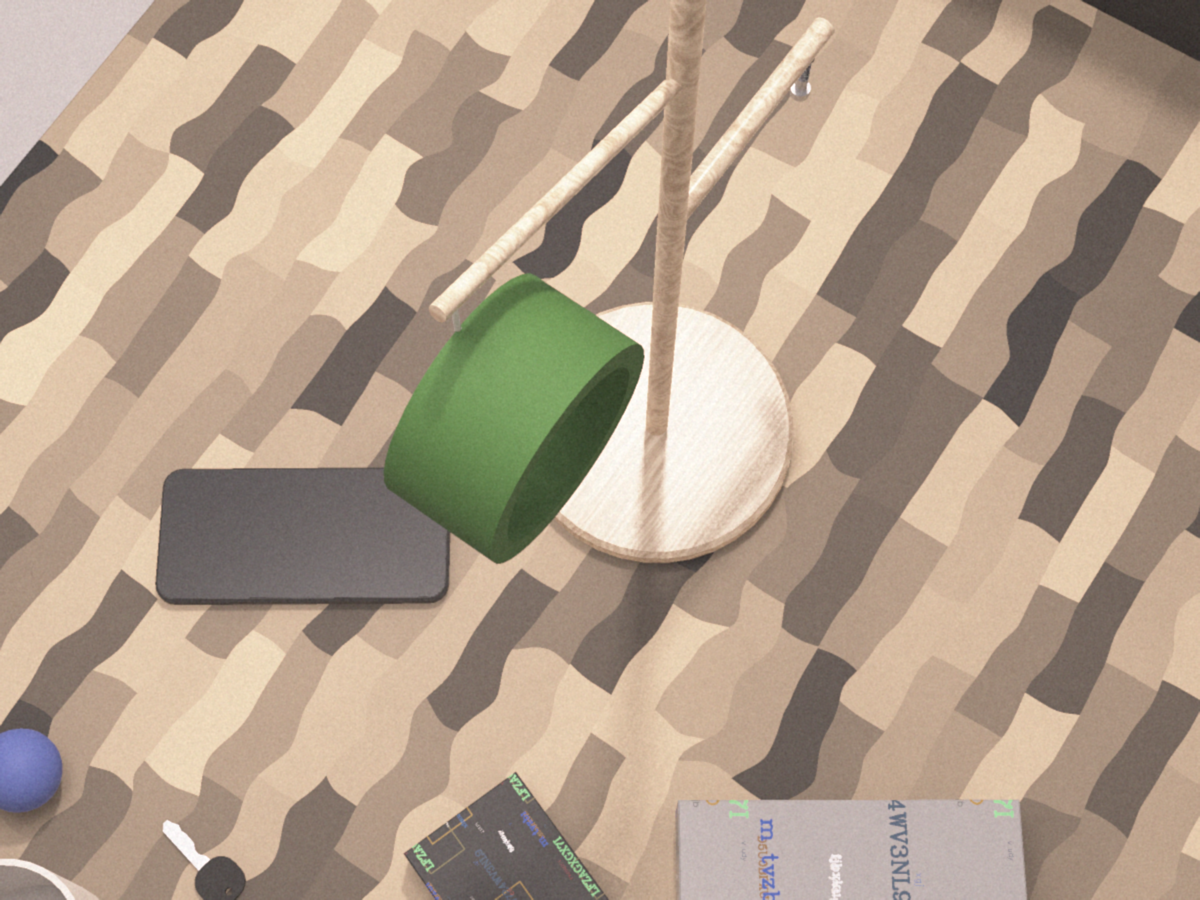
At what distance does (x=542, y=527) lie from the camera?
0.729 metres

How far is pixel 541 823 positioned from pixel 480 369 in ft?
1.258

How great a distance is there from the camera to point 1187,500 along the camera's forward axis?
106.1 centimetres

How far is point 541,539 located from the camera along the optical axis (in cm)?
105.4

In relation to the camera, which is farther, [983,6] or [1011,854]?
[983,6]

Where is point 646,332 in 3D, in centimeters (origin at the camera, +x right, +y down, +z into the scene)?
(2.6, -6.6, 108.1)

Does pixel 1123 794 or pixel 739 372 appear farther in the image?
pixel 739 372

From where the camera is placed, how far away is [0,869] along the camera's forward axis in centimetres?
92.8

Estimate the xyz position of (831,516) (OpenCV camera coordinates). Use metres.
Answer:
(0.128, 0.037, 1.058)

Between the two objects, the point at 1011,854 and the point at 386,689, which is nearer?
the point at 1011,854

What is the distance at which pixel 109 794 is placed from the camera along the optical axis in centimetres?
100.5

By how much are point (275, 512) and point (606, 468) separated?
7.23 inches

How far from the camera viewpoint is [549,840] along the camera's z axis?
0.969 metres

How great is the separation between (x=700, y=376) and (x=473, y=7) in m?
0.284

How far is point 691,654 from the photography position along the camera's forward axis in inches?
40.59

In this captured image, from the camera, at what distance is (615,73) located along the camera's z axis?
115.5 centimetres

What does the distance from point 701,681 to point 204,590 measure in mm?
273
